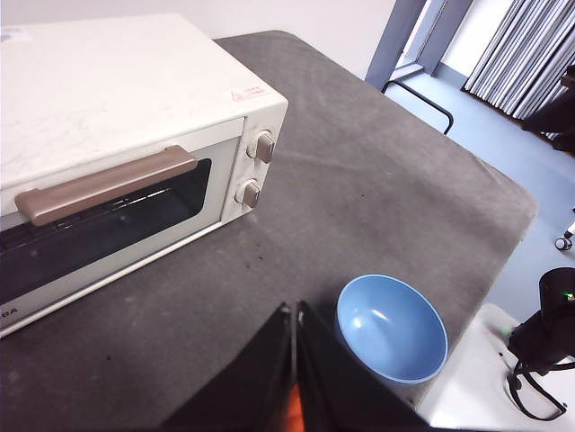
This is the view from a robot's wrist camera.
**Question:** What about the steamer at pixel (117, 152), within 0.1 metres of the jaw tips?
(A) No
(B) Yes
**Answer:** (A) No

**Question:** What about the bowl at pixel (393, 328), within 1 metre of the jaw tips?
(A) Yes
(B) No
**Answer:** (A) Yes

